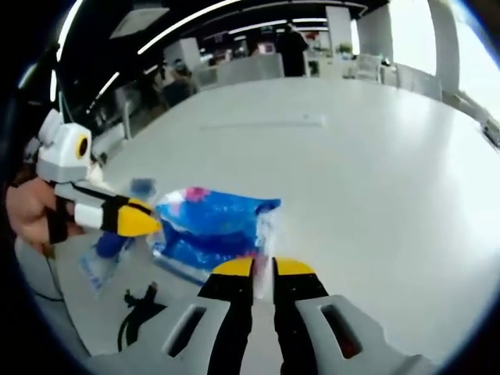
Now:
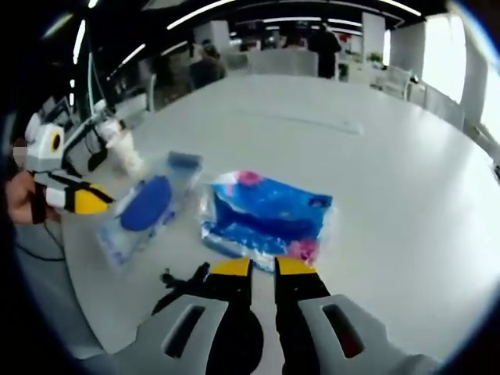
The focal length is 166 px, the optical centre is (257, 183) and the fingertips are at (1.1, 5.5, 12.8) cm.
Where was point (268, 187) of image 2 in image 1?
[213, 201]
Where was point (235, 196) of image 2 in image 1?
[180, 214]
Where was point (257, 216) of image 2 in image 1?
[196, 233]
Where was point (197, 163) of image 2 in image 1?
[150, 186]
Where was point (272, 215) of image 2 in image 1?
[211, 229]
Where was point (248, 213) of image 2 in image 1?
[187, 231]
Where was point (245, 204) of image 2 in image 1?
[187, 221]
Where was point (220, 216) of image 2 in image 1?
[168, 236]
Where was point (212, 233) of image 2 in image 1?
[162, 254]
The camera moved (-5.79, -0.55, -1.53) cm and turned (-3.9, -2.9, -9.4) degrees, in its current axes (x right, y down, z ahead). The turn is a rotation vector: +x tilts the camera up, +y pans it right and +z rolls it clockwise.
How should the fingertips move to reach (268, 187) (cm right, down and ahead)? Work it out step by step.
Same point in image 1: (213, 201)
Lens distortion: small
With the camera's turn undone = (213, 201) rotated by (3.9, 2.9, 9.4) degrees = (221, 183)
Shift in x = 221 - 268 = -47 px
Pixels from centre = 221 - 257 = -36 px
Depth = (focal length · move right - pixels from centre · move ahead) / shift = (166 · (-5.79) - (-36) · (-1.53)) / (-47) = (-961.14 - 55.08) / (-47) = -1016.22 / (-47) = 21.6 cm
Right of the camera = (x - centre x) · depth / focal length = (268 - 257) · 21.6 / 166 = 1.4 cm
Down from the camera = (y - centre y) · depth / focal length = (187 - 183) · 21.6 / 166 = 0.5 cm
From the fingertips = (right, down, depth) - fingertips = (1.4, 0.5, 21.6) - (1.1, 5.5, 12.8) = (0.3, -5.0, 8.8) cm
Between the fingers? no
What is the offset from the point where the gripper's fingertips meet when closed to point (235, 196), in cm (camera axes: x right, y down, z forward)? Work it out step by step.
Same point in image 1: (180, 214)
Lens distortion: too large to triangulate
Depth ≈ 19.6 cm
Right of the camera = (x - centre x) · depth / focal length = (235 - 257) · 19.6 / 166 = -2.6 cm
Down from the camera = (y - centre y) · depth / focal length = (196 - 183) · 19.6 / 166 = 1.5 cm
From the fingertips = (right, down, depth) - fingertips = (-2.6, 1.5, 19.6) - (1.1, 5.5, 12.8) = (-3.7, -4.0, 6.8) cm
Between the fingers? no
